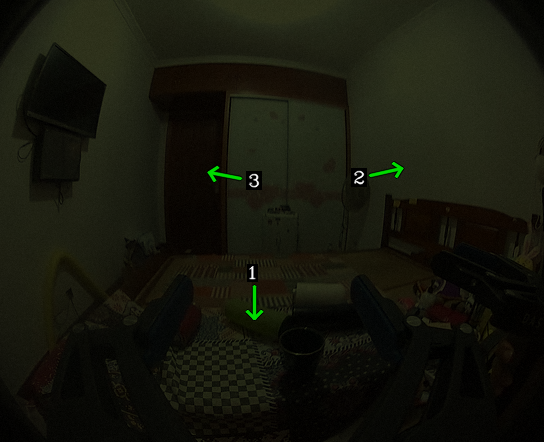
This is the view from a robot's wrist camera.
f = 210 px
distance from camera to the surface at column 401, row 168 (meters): 1.55
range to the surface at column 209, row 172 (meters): 2.79
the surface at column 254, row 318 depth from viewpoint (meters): 0.42
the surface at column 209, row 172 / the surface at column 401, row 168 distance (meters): 2.37
